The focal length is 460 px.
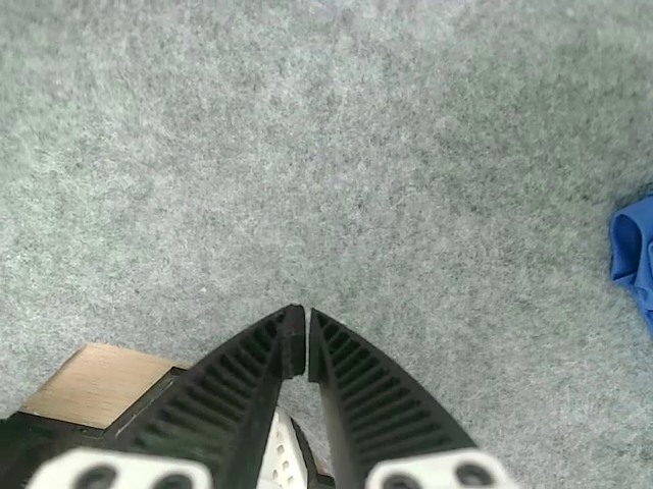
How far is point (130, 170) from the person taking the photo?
0.702ft

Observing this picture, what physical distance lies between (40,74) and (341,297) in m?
0.169

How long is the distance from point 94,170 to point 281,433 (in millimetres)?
163

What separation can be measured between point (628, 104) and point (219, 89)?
18.6 cm

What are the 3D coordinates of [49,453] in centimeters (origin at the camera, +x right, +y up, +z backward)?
(-16.3, -11.9, -26.0)

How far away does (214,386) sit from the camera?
0.095 m

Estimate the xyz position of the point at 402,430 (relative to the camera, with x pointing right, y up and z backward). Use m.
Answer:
(0.012, -0.035, -0.087)

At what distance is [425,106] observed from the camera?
0.210 metres

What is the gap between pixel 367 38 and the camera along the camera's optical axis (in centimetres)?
20.0

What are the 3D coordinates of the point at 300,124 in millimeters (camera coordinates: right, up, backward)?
(-16, 55, -211)

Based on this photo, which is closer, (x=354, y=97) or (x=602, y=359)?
(x=354, y=97)

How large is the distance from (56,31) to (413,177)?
168 mm

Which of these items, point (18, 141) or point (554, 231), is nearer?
point (18, 141)

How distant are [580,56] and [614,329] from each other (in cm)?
14.5

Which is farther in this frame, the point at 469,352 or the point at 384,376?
the point at 469,352

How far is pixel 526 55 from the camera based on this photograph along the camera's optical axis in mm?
204

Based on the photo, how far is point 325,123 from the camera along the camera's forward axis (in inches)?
8.30

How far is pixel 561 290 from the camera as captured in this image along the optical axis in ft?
0.798

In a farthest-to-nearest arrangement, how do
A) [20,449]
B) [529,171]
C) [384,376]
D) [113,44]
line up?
[20,449]
[529,171]
[113,44]
[384,376]

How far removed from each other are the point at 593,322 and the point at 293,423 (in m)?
0.172

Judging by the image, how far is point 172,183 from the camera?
0.216 meters

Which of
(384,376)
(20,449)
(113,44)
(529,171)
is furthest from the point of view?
(20,449)

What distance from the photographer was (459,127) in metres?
0.214
